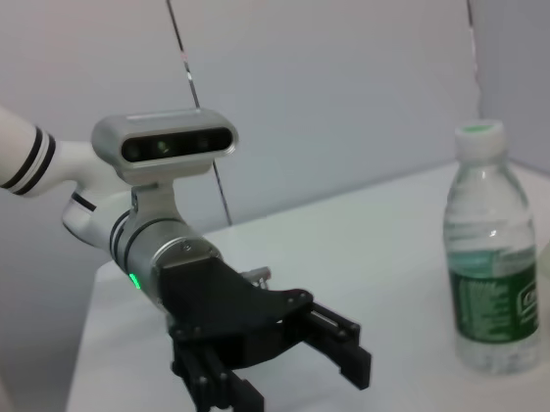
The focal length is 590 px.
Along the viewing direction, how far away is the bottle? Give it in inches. It's about 15.7 inches away.
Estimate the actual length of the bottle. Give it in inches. Roughly 7.1 inches.
